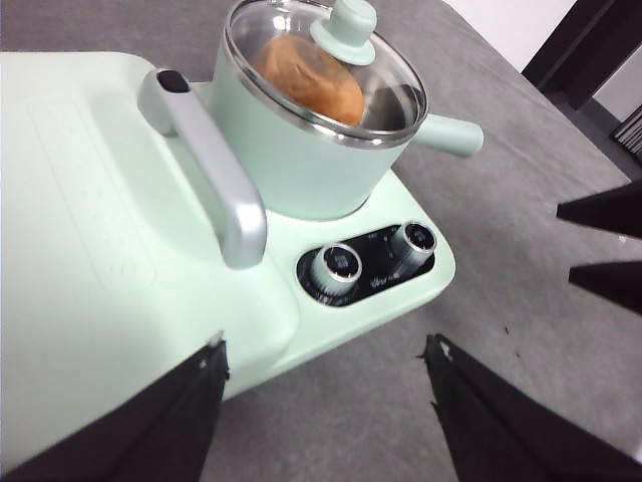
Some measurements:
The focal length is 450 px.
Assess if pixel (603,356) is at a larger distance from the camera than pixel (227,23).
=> Yes
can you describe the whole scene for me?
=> a pale green appliance with two silver knobs and a big grey handle sits on a grey surface. a matching pot with a clear lid rests on it, with something brownish-orange inside. dark gripper fingers poke in from the bottom and right edges.
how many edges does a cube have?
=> a cube has 12 edges.
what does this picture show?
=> a pale green toy-like cooking appliance with a lidded pot on it, sitting on a grey surface.
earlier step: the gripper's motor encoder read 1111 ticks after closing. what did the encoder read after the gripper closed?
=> 1111 ticks
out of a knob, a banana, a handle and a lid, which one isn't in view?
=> banana
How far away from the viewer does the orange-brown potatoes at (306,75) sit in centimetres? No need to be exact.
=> It's about 33 centimetres away.
